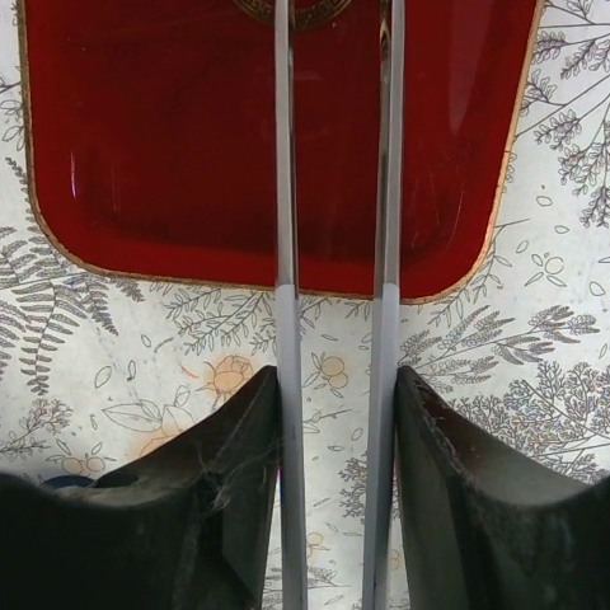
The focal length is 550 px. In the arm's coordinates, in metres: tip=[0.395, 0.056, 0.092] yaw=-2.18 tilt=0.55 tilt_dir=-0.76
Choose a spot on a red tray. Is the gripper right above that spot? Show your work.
Red tray: pixel (149, 79)
Where the gripper would land: (322, 301)
Error right in the picture ≈ -0.060 m
Error up in the picture ≈ 0.081 m
Picture right, in the arm's axes = (cos(yaw), sin(yaw)) = (cos(-2.18), sin(-2.18)) = (-0.572, -0.820)
Picture up, in the arm's axes = (-sin(yaw), cos(yaw)) = (0.820, -0.572)
Move = error right · picture right + error up · picture up = -0.060 · (-0.572, -0.820) + 0.081 · (0.820, -0.572) = (0.101, 0.003) m
New position = tip + move = (0.395, 0.056) + (0.101, 0.003) = (0.496, 0.059) m
Length of the move = √(0.101² + 0.003²) = 0.101 m
Lined up (within 0.02 m)? 0.101 ≥ 0.02, so no
